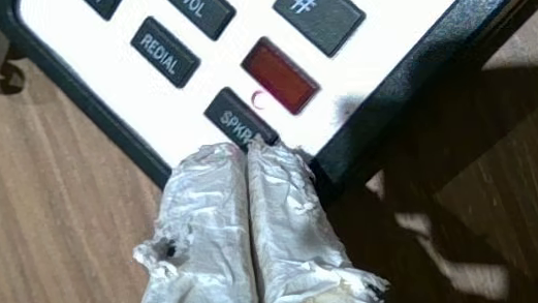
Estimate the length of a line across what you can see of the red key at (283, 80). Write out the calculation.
True size ≈ 1.5 cm
Edges: (251, 50), (308, 103)
Apparent size = √((308 - 251)² + (103 - 50)²) = 78 px
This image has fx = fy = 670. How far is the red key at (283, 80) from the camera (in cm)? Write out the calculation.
Depth = focal length × true size / apparent size = 670 × 1.5 / 78 = 12.9 cm
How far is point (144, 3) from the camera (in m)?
0.14
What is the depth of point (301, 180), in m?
0.11
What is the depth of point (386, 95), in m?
0.12
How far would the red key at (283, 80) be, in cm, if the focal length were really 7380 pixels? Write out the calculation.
Depth = focal length × true size / apparent size = 7380 × 1.5 / 78 = 141.9 cm
